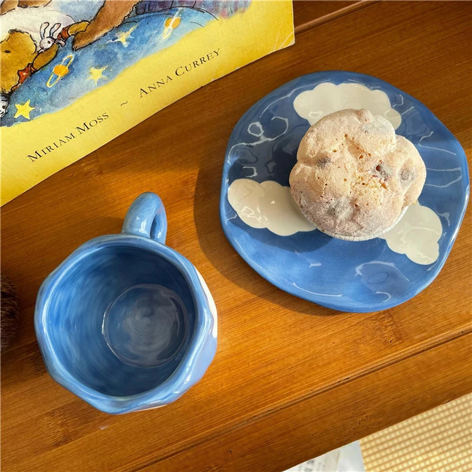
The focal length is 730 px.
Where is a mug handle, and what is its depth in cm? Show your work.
Pixel: (146, 218)
Endpoints: (141, 193), (151, 239)
Size in the image = sqrt((151 - 141)^2 + (239 - 193)^2) = 47 px
True size ≈ 2.4 cm
Distance = focal length * true size / size in the image = 730 * 2.4 / 47 = 37.3 cm
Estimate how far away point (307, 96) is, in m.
0.421
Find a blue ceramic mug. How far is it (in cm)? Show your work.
Pixel: (126, 317)
Endpoints: (114, 412), (146, 193)
Size in the image = sqrt((146 - 114)^2 + (412 - 193)^2) = 221 px
True size ≈ 11.8 cm
Distance = focal length * true size / size in the image = 730 * 11.8 / 221 = 39.0 cm
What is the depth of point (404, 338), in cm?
40.9
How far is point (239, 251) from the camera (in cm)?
40.6
